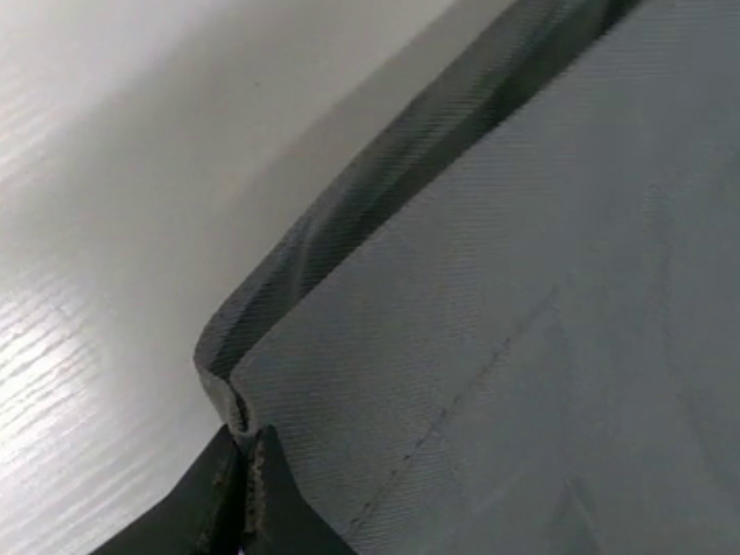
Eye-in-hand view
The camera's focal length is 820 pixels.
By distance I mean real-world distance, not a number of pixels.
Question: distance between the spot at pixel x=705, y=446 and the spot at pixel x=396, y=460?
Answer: 9.8 cm

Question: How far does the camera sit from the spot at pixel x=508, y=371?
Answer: 23.6 cm

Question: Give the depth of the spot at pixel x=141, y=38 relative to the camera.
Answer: 22.1 cm

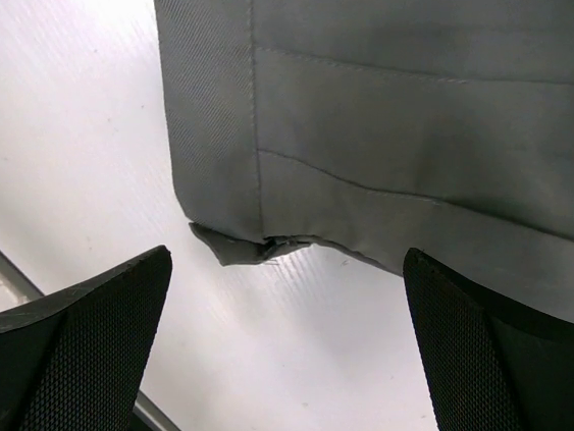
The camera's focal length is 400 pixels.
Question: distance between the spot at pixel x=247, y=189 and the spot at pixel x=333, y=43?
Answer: 7.8 cm

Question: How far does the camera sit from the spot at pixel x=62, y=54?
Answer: 18.0 cm

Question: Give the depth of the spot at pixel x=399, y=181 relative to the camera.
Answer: 17.8 cm

